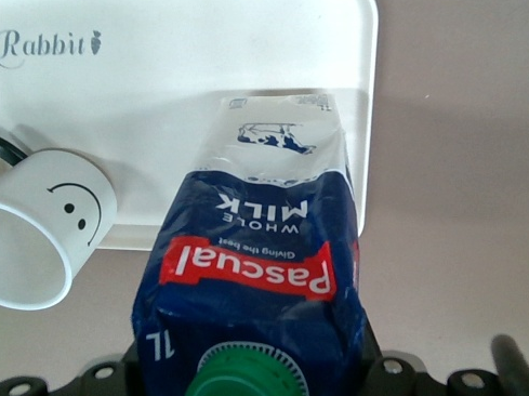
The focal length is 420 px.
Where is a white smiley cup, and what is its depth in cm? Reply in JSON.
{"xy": [16, 239], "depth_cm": 31.5}
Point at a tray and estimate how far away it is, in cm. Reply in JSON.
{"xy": [109, 67], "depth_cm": 30.5}
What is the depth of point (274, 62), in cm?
29.2
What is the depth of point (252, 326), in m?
0.12
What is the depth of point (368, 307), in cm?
39.8
